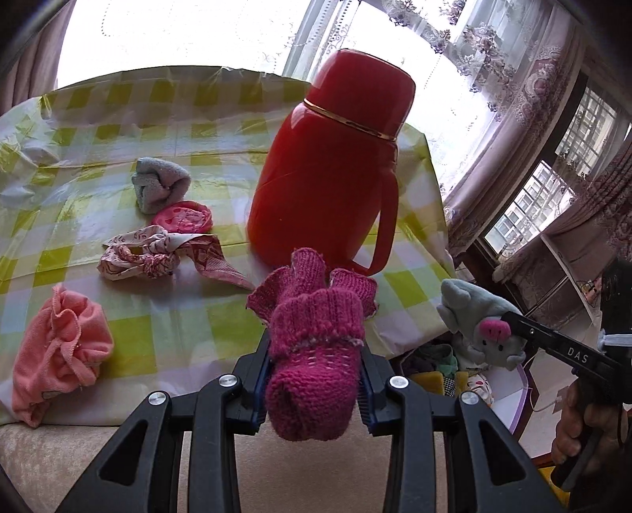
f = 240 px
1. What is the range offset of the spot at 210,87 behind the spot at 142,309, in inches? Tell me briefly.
It's 8.7 inches farther away.
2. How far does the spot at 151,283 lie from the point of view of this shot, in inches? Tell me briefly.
It's roughly 8.0 inches from the lens.
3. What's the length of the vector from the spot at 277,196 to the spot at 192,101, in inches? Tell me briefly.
That's roughly 17.7 inches.
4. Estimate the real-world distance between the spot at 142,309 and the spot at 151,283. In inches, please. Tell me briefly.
Estimated: 1.2 inches.
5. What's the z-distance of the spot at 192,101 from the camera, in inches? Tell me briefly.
Maybe 15.9 inches.
